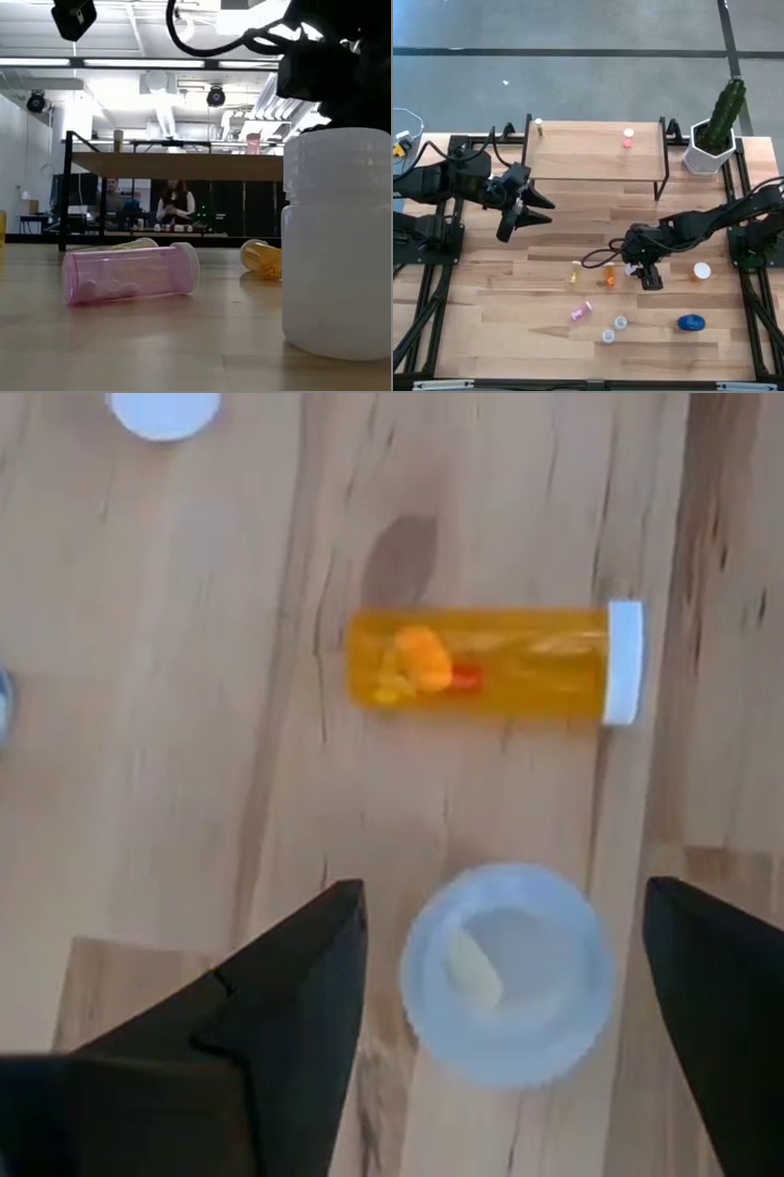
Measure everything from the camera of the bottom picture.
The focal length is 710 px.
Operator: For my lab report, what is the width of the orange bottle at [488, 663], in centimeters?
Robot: ~2 centimeters
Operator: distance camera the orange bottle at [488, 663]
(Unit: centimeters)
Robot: ~16 centimeters
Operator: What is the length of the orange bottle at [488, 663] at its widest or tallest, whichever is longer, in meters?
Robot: ~0.07 meters
